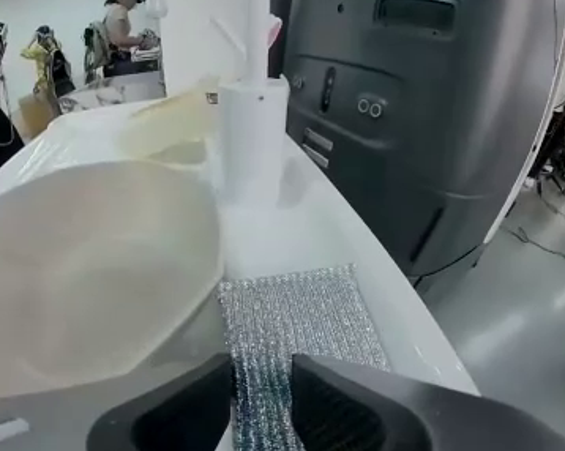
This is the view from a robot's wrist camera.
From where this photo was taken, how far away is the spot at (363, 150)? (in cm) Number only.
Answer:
41.1
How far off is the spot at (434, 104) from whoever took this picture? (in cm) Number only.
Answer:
29.2
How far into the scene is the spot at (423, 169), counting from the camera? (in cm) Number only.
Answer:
34.1
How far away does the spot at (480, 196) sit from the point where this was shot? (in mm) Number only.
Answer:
365
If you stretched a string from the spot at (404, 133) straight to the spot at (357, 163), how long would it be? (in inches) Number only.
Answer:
4.2
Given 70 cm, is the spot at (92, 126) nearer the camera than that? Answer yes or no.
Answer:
Yes
